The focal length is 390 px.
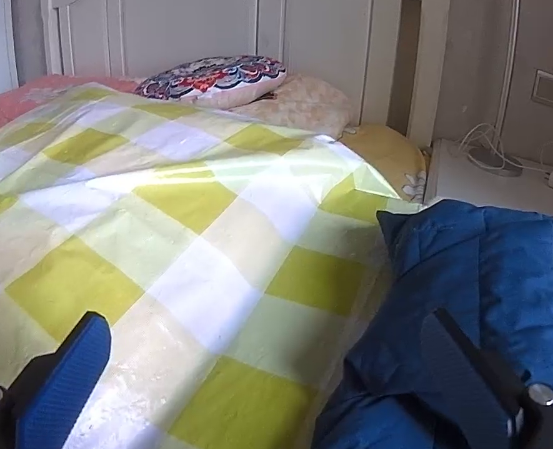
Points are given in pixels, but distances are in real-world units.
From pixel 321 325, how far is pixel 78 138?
24.5cm

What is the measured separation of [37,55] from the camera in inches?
56.06

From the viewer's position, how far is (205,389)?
178 mm

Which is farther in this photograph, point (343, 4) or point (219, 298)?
point (343, 4)

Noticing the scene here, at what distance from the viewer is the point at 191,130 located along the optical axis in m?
0.32

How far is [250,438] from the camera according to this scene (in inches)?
6.20

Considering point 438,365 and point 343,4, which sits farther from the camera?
point 343,4

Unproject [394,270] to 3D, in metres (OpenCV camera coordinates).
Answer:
(0.067, 0.026, 0.212)

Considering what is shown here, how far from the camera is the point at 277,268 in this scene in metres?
0.26

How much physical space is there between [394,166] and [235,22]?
61.3 cm

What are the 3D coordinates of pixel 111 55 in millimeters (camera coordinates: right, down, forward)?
(-599, -613, 1215)

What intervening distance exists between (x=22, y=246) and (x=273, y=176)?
189mm

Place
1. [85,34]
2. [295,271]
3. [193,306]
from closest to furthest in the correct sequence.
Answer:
[193,306]
[295,271]
[85,34]

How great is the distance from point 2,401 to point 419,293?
0.573 feet

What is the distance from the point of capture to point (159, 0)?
1.03 m

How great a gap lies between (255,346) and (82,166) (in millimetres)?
175

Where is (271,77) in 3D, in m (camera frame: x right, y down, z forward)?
(-0.010, -0.324, 0.811)

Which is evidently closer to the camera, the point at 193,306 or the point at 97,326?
the point at 97,326

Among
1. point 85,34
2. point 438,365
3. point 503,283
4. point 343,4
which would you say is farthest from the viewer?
point 85,34

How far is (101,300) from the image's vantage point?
0.18 m

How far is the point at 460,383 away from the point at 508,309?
0.09 meters

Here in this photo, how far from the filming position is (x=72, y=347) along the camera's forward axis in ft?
0.28

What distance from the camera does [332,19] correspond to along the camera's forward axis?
2.866 ft
